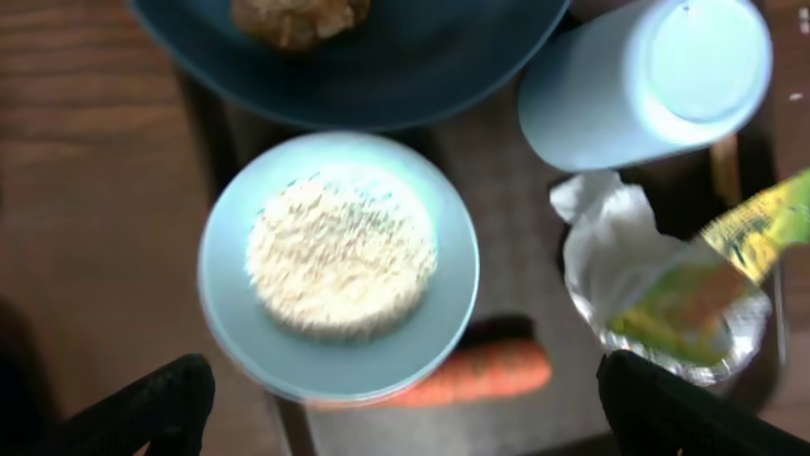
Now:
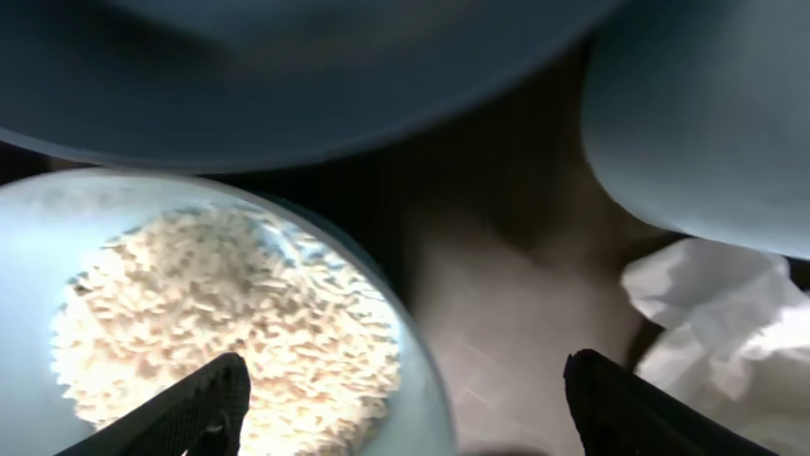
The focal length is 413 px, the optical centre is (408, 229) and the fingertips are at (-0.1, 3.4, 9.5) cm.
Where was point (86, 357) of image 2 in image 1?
[265, 256]
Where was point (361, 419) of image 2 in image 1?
[416, 291]
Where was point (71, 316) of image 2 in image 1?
[256, 232]
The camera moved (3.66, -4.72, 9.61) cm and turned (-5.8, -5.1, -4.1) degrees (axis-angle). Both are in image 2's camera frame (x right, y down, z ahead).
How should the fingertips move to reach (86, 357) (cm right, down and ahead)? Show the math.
Match in image 1: (265, 256)
Lens distortion: small
With the camera's turn undone = (265, 256) rotated by (5.8, 5.1, 4.1) degrees = (305, 205)
Disparity in x = 305 - 86 = 219 px
Pixels from centre = 305 - 408 = -103 px
Depth = (focal length * move right - pixels from centre * move ahead) / disparity = (413 * 3.66 - (-103) * 9.61) / 219 = (1511.58 - (-989.83)) / 219 = 2501.41 / 219 = 11.4 cm
Right of the camera = (x - centre x) * depth / focal length = (86 - 408) * 11.4 / 413 = -8.9 cm
Down from the camera = (y - centre y) * depth / focal length = (357 - 229) * 11.4 / 413 = 3.5 cm
From the fingertips = (right, down, depth) - fingertips = (-8.9, 3.5, 11.4) - (-0.1, 3.4, 9.5) = (-8.8, 0.1, 1.9) cm
Between the fingers? no
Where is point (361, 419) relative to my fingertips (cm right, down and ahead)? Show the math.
Match in image 1: (416, 291)
Lens distortion: small
With the camera's turn undone = (416, 291) rotated by (5.8, 5.1, 4.1) degrees = (450, 251)
Disparity in y = 251 - 419 = -168 px
Pixels from centre = 251 - 229 = 22 px
Depth = (focal length * move down - pixels from centre * move ahead) / disparity = (413 * (-4.72) - 22 * 9.61) / (-168) = (-1949.36 - 211.42) / (-168) = -2160.78 / (-168) = 12.9 cm
Right of the camera = (x - centre x) * depth / focal length = (361 - 408) * 12.9 / 413 = -1.5 cm
Down from the camera = (y - centre y) * depth / focal length = (419 - 229) * 12.9 / 413 = 5.9 cm
From the fingertips = (right, down, depth) - fingertips = (-1.5, 5.9, 12.9) - (-0.1, 3.4, 9.5) = (-1.4, 2.5, 3.4) cm
Between the fingers? no
